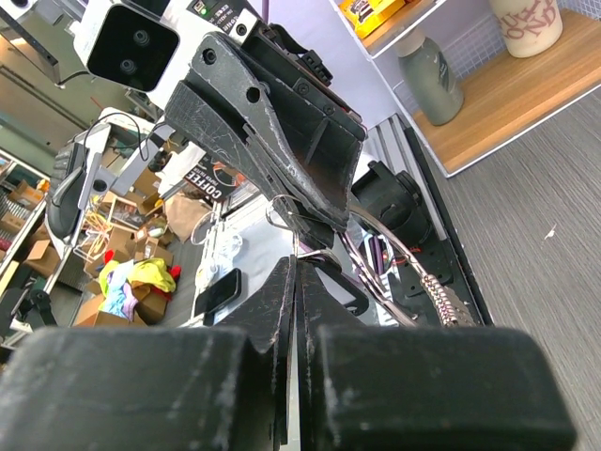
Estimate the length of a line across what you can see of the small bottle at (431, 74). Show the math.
Actual size ~ 6.5 cm
Opposite edges: (409, 87), (447, 66)
Size in pixels = sqrt((447 - 409)**2 + (87 - 66)**2) = 43 px
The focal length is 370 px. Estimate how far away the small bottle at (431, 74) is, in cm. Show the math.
Depth = focal length * actual size / size in pixels = 370 * 6.5 / 43 = 55.9 cm
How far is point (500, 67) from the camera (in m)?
0.608
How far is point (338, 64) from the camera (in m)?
0.674
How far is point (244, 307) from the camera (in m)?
0.095
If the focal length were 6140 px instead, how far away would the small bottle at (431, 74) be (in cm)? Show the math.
Depth = focal length * actual size / size in pixels = 6140 * 6.5 / 43 = 928.1 cm
